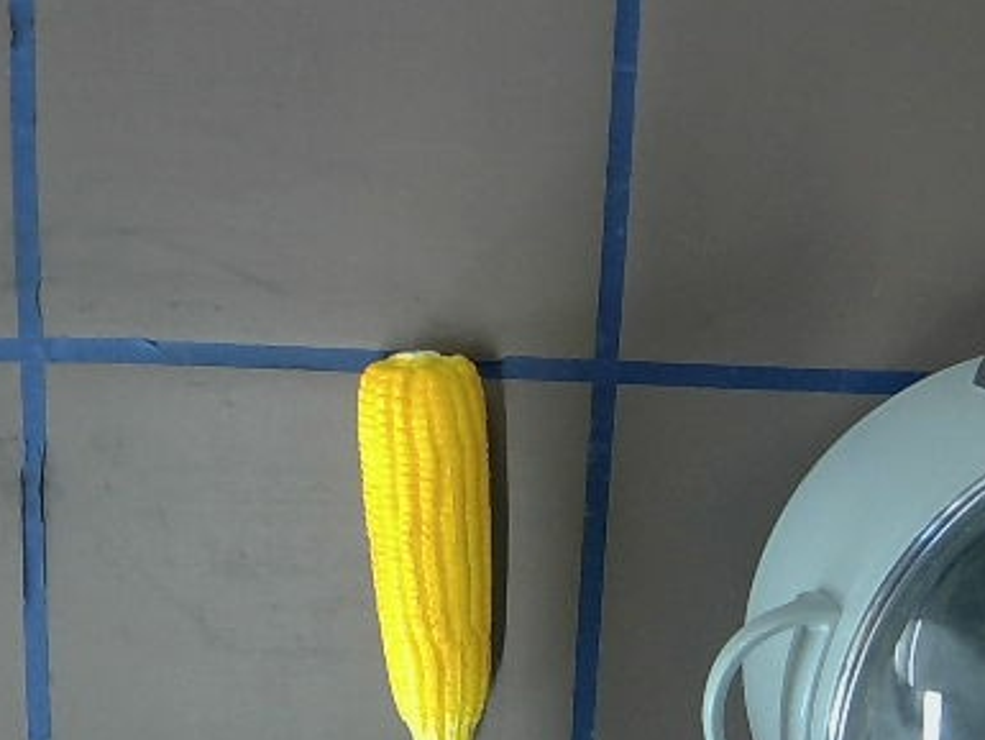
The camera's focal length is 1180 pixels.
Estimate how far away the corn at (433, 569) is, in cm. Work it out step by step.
True size ≈ 4.7 cm
Endpoints: (371, 574), (488, 565)
Size in pixels = √((488 − 371)² + (574 − 565)²) = 117 px
Depth = focal length × true size ÷ size in pixels = 1180 × 4.7 ÷ 117 = 47.4 cm
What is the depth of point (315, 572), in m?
0.512
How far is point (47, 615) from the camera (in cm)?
51.7
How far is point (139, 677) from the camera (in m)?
0.521
